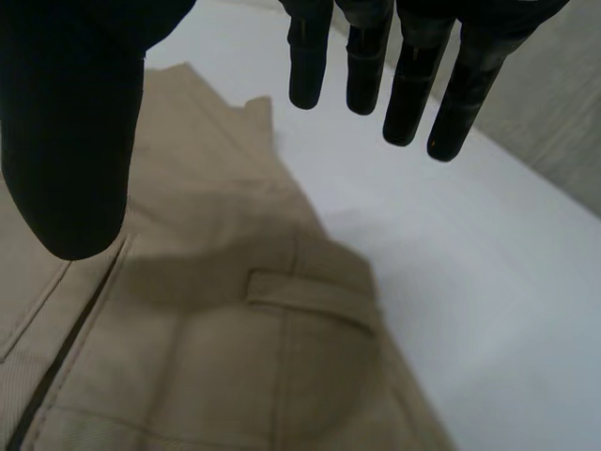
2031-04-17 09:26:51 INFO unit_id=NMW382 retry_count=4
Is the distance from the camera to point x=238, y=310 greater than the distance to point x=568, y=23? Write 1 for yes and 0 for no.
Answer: 0
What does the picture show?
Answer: A black robotic hand is held above a tan garment with stitched seams, lying on a white surface.
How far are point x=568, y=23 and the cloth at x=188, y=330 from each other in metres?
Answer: 0.575 meters.
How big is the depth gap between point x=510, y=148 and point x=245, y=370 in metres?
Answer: 0.354 meters.
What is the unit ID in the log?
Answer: The unit ID is NMW382.
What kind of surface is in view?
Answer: It is a plain white, smooth surface.
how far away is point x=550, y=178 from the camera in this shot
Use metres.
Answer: 0.505 meters.
